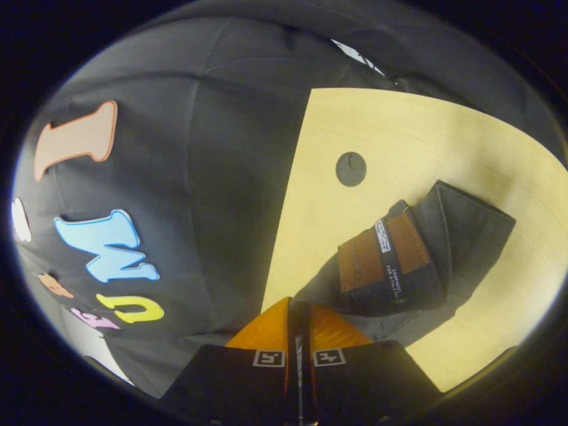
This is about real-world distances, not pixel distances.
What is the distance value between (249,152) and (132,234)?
0.468 meters

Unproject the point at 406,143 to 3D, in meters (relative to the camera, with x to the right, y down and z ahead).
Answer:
(0.165, -0.114, 0.215)

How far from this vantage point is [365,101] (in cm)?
25.3

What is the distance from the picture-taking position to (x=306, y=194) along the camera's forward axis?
1.392 ft

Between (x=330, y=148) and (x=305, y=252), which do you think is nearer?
(x=330, y=148)

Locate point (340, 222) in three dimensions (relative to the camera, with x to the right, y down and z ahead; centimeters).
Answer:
(10.5, 1.9, 35.2)

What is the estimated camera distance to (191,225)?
0.580 meters

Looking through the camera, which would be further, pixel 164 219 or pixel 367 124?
pixel 164 219

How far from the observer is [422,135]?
0.190 m

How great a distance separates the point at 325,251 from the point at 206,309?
2.523ft

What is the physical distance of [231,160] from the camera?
1.816ft

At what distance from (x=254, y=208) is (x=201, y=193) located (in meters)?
0.213

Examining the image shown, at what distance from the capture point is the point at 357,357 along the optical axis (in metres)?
0.053

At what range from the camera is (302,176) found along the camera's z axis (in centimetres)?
43.0

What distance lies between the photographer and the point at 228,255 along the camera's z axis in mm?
730

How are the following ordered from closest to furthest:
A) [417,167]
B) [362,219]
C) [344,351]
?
[344,351]
[417,167]
[362,219]

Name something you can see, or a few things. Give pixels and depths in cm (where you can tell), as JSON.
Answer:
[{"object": "waist", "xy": [389, 260]}, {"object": "jeans", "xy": [324, 284]}, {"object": "table", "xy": [419, 136], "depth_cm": 19.5}]

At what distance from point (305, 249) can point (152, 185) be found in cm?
45.5
